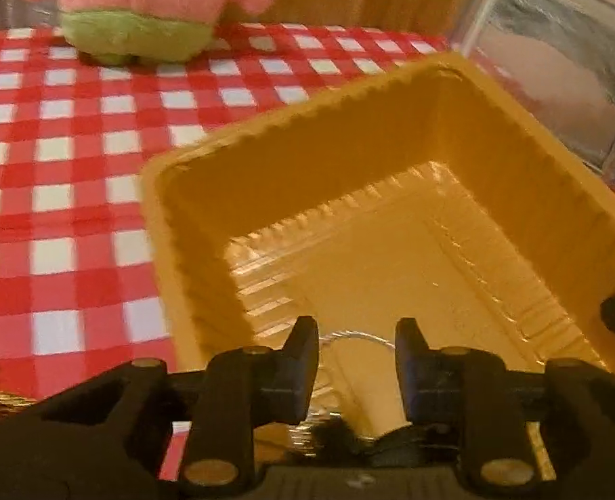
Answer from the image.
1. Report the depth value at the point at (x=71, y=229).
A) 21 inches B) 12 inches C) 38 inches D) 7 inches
B
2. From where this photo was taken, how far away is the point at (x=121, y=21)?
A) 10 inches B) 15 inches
B
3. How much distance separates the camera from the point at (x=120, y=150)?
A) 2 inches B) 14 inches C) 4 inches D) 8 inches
B
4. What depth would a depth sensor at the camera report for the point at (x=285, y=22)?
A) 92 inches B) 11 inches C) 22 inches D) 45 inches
C
